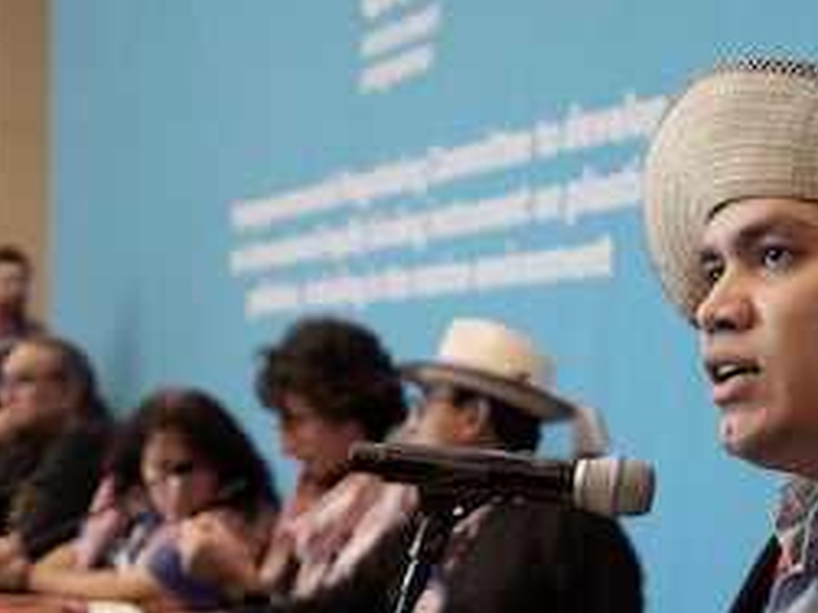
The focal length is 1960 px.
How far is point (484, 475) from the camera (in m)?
1.243
